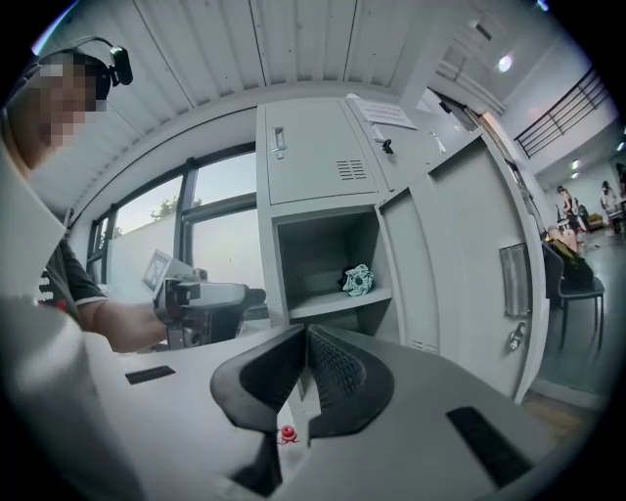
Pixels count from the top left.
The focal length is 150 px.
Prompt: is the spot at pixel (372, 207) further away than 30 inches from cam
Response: no

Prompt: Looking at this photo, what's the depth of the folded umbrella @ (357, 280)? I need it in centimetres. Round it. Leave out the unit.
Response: 38

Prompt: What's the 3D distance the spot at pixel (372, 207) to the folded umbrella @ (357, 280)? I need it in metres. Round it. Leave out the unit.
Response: 0.19

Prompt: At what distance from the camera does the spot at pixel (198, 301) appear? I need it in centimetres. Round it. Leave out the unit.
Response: 15

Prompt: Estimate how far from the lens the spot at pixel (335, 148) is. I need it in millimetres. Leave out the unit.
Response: 353

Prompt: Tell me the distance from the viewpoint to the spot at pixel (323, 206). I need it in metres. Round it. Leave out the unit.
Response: 0.32

